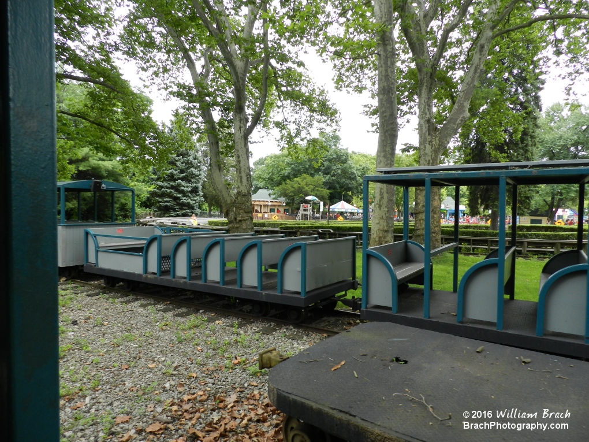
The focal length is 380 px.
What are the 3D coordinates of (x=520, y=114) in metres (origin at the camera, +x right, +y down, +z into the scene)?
(10.79, -5.07, 18.28)

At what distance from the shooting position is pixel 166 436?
3.39m

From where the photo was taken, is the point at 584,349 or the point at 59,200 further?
the point at 59,200

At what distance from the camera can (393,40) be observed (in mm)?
10164

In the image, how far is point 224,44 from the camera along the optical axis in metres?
11.8

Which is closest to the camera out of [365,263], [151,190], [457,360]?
[457,360]

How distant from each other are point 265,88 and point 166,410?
37.0ft

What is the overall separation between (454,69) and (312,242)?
14.7m

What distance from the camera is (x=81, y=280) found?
10219 mm

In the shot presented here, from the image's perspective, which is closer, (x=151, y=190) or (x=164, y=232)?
(x=164, y=232)

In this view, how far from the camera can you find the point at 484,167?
15.9ft

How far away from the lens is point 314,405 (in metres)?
2.44

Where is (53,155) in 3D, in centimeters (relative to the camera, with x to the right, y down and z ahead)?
(-57, -16, 91)

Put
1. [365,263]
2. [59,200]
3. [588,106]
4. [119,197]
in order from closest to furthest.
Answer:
[365,263], [59,200], [119,197], [588,106]

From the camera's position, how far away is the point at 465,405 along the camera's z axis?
2391 millimetres

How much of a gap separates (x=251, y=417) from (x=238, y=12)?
487 inches

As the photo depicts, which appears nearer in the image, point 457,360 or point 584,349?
point 457,360

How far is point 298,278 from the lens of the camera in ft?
20.8

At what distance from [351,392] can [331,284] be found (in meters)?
4.56

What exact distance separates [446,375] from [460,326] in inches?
88.7

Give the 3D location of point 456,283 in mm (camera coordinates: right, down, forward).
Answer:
(2996, 1154, 7082)

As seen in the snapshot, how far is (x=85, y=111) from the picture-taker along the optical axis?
16844 mm

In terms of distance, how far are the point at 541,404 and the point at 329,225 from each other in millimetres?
24231
